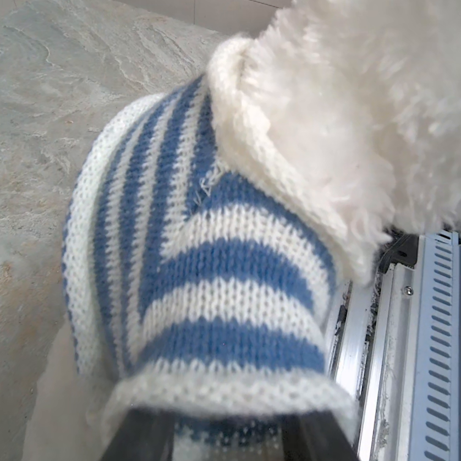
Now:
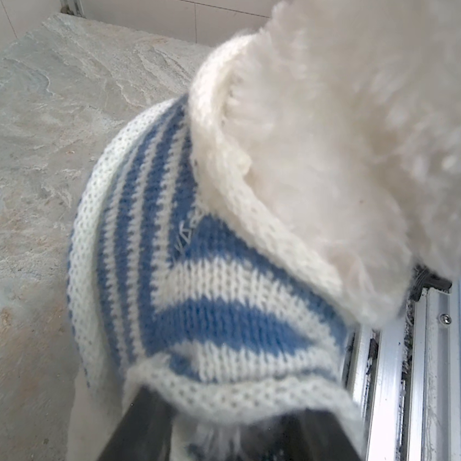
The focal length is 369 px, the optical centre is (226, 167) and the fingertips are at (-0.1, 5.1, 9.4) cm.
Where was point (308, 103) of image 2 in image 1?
[320, 82]
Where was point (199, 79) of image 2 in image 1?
[215, 61]
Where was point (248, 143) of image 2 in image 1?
[267, 111]
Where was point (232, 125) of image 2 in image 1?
[252, 97]
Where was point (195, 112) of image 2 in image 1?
[217, 84]
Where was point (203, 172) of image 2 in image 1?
[228, 131]
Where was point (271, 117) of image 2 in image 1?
[287, 92]
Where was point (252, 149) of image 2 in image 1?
[271, 116]
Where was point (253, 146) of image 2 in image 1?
[272, 113]
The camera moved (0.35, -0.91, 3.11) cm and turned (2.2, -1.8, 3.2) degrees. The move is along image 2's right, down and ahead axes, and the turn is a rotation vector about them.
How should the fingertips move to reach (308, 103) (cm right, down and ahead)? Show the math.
In image 1: (320, 82)
Lens distortion: small, but non-square pixels can throw off triangulation
Depth by eye ≈ 7.4 cm
Right of the camera = (x - centre x) · depth / focal length = (308 - 226) · 7.4 / 369 = 1.6 cm
Down from the camera = (y - centre y) · depth / focal length = (103 - 167) · 7.4 / 369 = -1.3 cm
Offset = (right, down, depth) - fingertips = (1.6, -1.3, 7.4) - (-0.1, 5.1, 9.4) = (1.7, -6.4, -2.0) cm
Between the fingers? no
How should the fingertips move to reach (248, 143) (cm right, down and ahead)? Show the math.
In image 1: (267, 111)
Lens distortion: small, but non-square pixels can throw off triangulation
Depth by eye ≈ 7.8 cm
Right of the camera = (x - centre x) · depth / focal length = (248 - 226) · 7.8 / 369 = 0.5 cm
Down from the camera = (y - centre y) · depth / focal length = (143 - 167) · 7.8 / 369 = -0.5 cm
Offset = (right, down, depth) - fingertips = (0.5, -0.5, 7.8) - (-0.1, 5.1, 9.4) = (0.6, -5.6, -1.6) cm
Between the fingers? no
